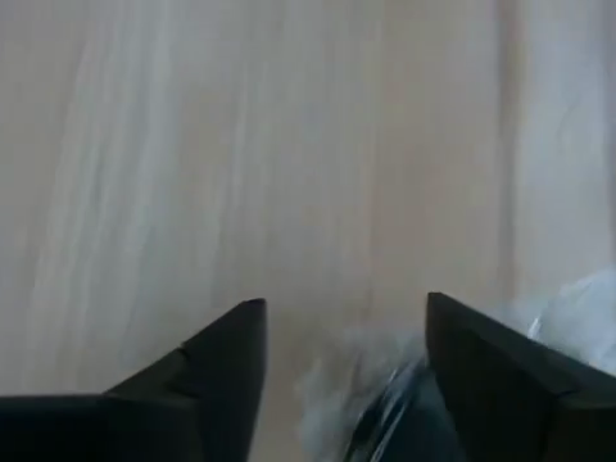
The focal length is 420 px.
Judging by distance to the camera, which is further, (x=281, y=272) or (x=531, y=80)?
(x=531, y=80)

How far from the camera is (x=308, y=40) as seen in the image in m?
0.15

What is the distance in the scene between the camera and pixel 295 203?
134mm

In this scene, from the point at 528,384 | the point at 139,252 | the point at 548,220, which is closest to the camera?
the point at 528,384

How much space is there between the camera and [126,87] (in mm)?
128

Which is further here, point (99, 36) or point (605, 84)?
point (605, 84)

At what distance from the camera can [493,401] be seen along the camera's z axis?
0.243 ft

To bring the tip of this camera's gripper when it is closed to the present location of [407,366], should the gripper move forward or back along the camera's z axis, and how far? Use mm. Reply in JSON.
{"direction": "forward", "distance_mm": 22}

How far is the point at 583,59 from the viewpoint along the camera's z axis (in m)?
0.17

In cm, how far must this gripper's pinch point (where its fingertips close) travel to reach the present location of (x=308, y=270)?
2.4

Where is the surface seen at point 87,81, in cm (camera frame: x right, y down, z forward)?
(-6.7, -4.6, 12.6)

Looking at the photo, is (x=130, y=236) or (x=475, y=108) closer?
(x=130, y=236)

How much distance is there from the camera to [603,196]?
0.533ft

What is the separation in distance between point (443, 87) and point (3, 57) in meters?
0.14

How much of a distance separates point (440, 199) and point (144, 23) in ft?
0.38

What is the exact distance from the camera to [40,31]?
12.6cm

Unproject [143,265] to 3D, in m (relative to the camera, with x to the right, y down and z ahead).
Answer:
(-0.048, 0.010, 0.120)

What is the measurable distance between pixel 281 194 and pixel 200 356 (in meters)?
0.07

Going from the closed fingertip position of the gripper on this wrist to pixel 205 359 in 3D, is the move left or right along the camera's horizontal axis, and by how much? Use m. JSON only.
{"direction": "left", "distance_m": 0.027}

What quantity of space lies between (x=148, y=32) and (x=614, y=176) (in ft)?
0.60

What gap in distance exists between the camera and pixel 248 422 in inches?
3.34

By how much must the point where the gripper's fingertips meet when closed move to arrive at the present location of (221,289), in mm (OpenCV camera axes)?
(-35, -3, 14)

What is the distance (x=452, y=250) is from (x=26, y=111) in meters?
0.14

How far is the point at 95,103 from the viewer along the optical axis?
0.12 metres

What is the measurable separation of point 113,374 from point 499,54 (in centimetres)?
17.7

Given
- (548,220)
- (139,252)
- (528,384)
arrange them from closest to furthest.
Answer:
(528,384)
(139,252)
(548,220)

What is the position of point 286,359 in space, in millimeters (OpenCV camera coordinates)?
(-6, 39, 124)
